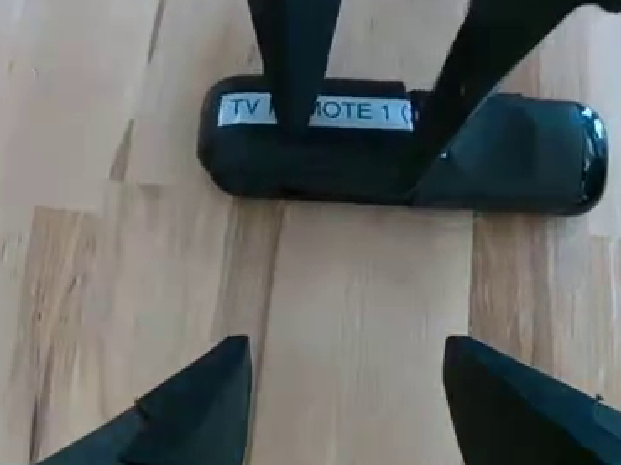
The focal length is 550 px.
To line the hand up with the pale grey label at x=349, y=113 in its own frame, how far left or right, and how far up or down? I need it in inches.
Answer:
0.2 right, then 1.7 up
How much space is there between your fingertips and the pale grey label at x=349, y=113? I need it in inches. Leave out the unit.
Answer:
4.0
